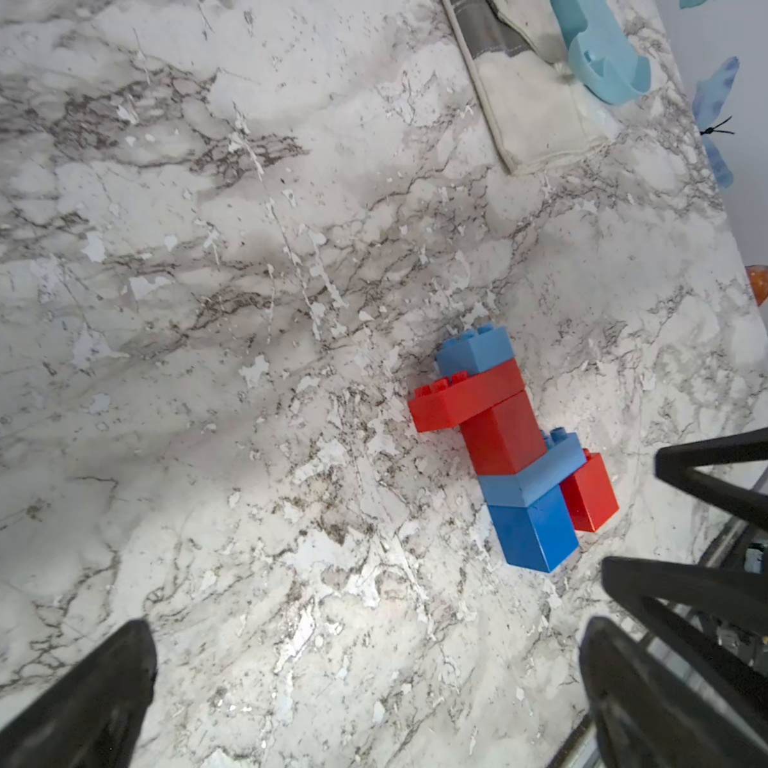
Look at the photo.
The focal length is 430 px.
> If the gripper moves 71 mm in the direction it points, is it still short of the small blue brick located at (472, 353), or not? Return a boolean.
true
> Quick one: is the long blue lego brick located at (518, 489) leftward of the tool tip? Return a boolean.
false
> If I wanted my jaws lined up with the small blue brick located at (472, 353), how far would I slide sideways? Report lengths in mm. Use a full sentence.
Compared with the fingertips, the small blue brick located at (472, 353) sits off to the side by 63 mm right.
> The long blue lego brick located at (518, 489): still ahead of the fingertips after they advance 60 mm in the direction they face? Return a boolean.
true
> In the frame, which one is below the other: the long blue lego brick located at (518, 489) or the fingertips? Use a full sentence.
The fingertips appear below the long blue lego brick located at (518, 489) in the frame.
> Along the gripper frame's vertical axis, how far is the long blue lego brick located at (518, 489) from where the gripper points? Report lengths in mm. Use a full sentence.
The gripper's vertical error to the long blue lego brick located at (518, 489), expressed in its own frame, is 69 mm down.
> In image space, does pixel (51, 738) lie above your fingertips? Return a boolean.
False.
